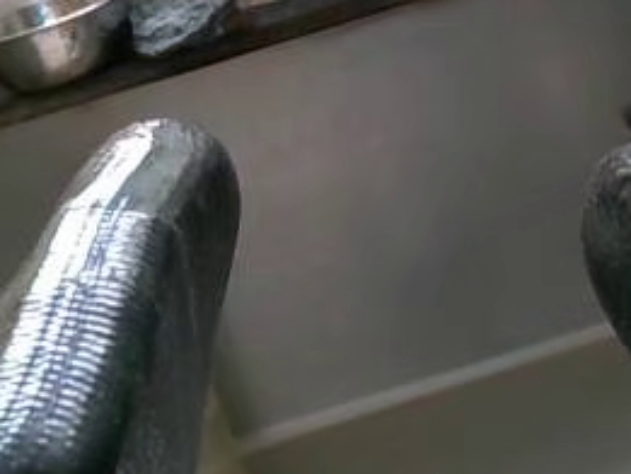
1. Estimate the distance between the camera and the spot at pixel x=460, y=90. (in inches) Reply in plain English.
That's 19.2 in.
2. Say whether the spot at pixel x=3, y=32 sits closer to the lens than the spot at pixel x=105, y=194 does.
no
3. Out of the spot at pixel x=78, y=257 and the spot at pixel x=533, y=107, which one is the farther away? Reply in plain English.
I'd go with the spot at pixel x=533, y=107.
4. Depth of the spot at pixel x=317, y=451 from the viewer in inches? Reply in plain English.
About 21.9 in from the camera.
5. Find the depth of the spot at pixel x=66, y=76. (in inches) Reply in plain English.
It's roughly 18.4 in from the lens.
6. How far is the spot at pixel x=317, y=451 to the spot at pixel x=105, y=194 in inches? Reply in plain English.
~19.4 in
